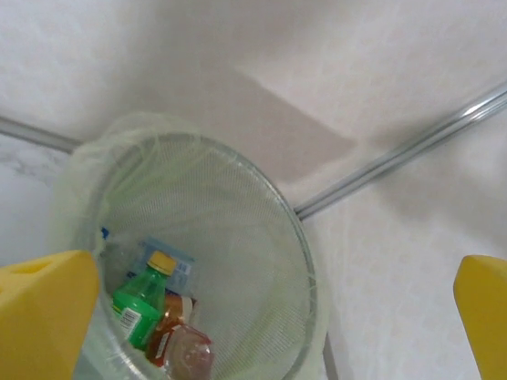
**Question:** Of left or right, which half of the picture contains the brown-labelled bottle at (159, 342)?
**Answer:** left

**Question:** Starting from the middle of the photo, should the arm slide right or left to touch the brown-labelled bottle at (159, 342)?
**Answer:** left

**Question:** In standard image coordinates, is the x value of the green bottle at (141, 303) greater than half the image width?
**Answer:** no

